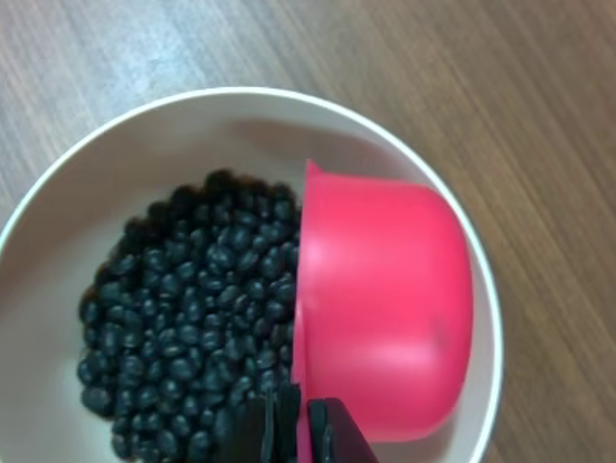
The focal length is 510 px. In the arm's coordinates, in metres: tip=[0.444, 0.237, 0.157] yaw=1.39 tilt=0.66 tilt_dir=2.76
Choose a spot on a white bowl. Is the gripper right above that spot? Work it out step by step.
White bowl: pixel (249, 129)
Where the gripper would land: (296, 423)
Gap right in the image ≈ -0.006 m
Gap up in the image ≈ 0.096 m
Image right, in the arm's axes = (cos(yaw), sin(yaw)) = (cos(1.39), sin(1.39)) = (0.180, 0.984)
Image up, in the arm's axes = (-sin(yaw), cos(yaw)) = (-0.984, 0.180)
Move = gap right * image right + gap up * image up = -0.006 * (0.180, 0.984) + 0.096 * (-0.984, 0.180) = (-0.096, 0.011) m
Target = tip + move = (0.444, 0.237) + (-0.096, 0.011) = (0.348, 0.248) m
Length of the move = sqrt((-0.096)^2 + 0.011^2) = 0.097 m
Lined up (within 0.02 m)? 0.097 >= 0.02, so no
